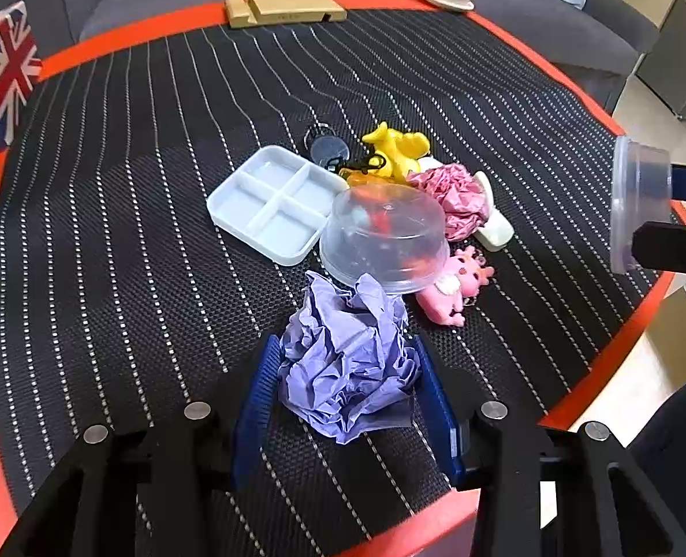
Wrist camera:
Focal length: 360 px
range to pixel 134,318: 143 mm
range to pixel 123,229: 162 mm
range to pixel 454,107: 248 mm
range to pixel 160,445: 63 mm
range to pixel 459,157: 223 mm
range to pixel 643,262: 96 mm
